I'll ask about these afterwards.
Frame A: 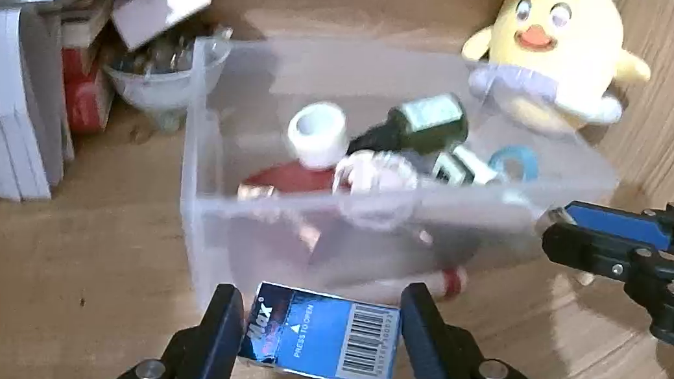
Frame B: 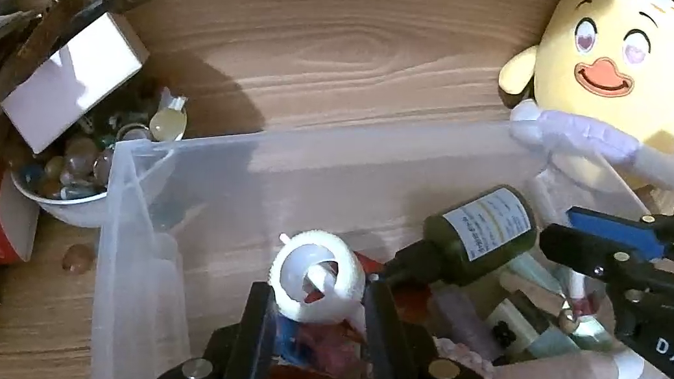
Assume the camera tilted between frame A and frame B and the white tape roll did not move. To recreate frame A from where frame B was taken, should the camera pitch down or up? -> down
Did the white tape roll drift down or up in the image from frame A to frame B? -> down
